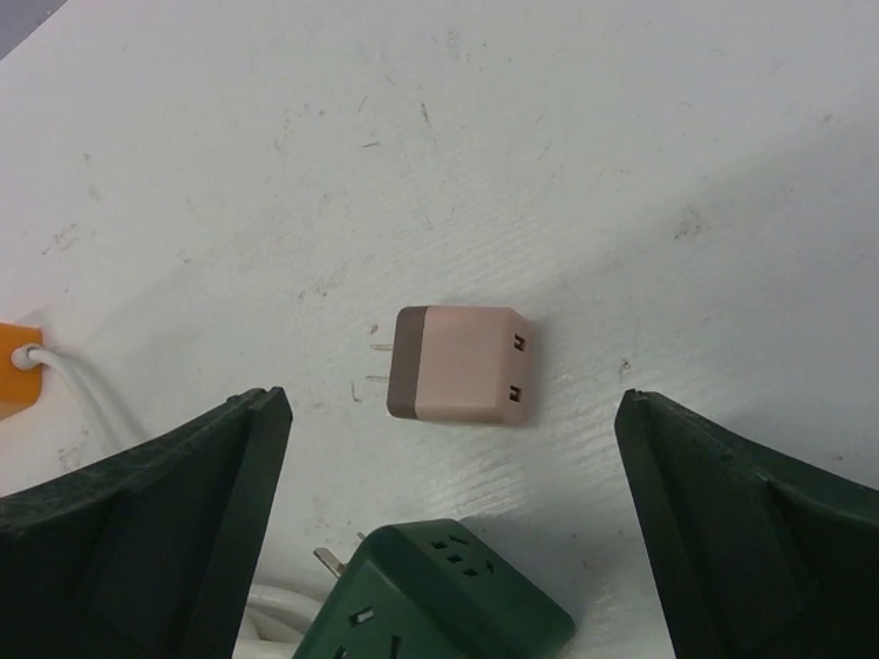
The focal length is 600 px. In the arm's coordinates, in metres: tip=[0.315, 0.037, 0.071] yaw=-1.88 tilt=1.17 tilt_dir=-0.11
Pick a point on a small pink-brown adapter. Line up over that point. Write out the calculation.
Small pink-brown adapter: pixel (462, 363)
Spot straight below the gripper: (543, 425)
Offset right in the image ≈ -0.020 m
Offset up in the image ≈ 0.020 m
Image right, in the arm's axes = (cos(yaw), sin(yaw)) = (cos(-1.88), sin(-1.88)) = (-0.304, -0.953)
Image up, in the arm's axes = (-sin(yaw), cos(yaw)) = (0.953, -0.304)
Move = offset right × image right + offset up × image up = -0.020 × (-0.304, -0.953) + 0.020 × (0.953, -0.304) = (0.025, 0.013) m
Goal = tip + move = (0.315, 0.037) + (0.025, 0.013) = (0.340, 0.050) m
Length of the move = √(0.025² + 0.013²) = 0.028 m
Lined up before the move (within 0.02 m)? 0.028 ≥ 0.02, so no
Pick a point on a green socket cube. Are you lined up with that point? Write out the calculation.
Green socket cube: pixel (434, 604)
Spot straight below the gripper: (543, 425)
Offset right in the image ≈ -0.013 m
Offset up in the image ≈ -0.051 m
Image right, in the arm's axes = (cos(yaw), sin(yaw)) = (cos(-1.88), sin(-1.88)) = (-0.304, -0.953)
Image up, in the arm's axes = (-sin(yaw), cos(yaw)) = (0.953, -0.304)
Move = offset right × image right + offset up × image up = -0.013 × (-0.304, -0.953) + (-0.051) × (0.953, -0.304) = (-0.045, 0.028) m
Goal = tip + move = (0.315, 0.037) + (-0.045, 0.028) = (0.270, 0.065) m
Length of the move = √((-0.045)² + 0.028²) = 0.053 m
Lined up (within 0.02 m)? 0.053 ≥ 0.02, so no
